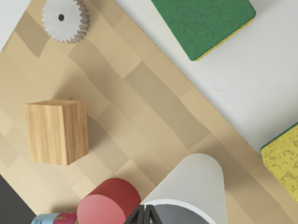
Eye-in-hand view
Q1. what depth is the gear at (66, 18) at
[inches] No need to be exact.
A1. 10 inches.

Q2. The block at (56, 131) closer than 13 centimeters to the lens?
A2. No.

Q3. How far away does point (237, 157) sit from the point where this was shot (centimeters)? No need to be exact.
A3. 24 centimeters.

